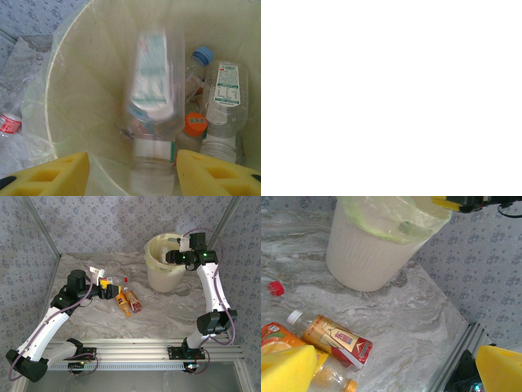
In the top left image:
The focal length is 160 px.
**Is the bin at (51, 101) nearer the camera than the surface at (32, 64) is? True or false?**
true

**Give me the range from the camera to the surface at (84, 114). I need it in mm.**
198 mm

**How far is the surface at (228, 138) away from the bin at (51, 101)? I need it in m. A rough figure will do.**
0.22 m

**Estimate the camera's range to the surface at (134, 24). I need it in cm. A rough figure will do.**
22 cm

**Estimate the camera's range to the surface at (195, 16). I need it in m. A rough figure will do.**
0.22 m

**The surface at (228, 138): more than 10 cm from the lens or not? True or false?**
true

